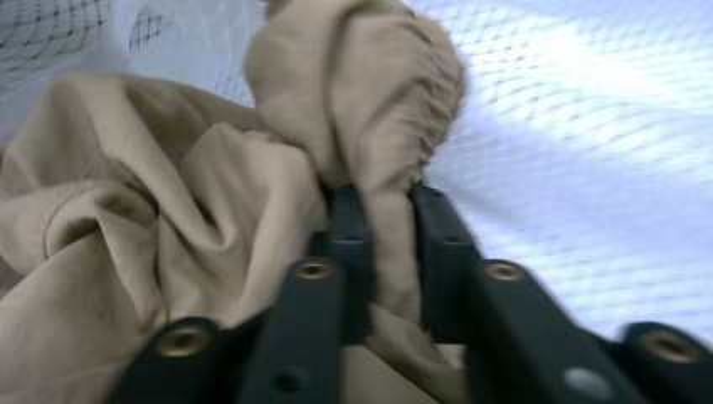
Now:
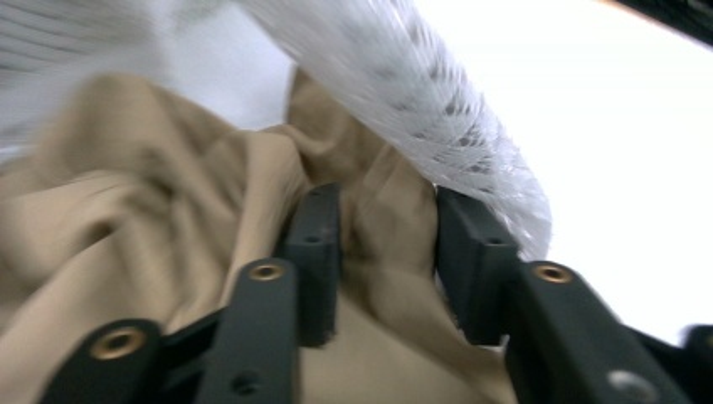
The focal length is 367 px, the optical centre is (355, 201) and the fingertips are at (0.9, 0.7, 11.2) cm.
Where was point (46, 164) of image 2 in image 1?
[19, 172]
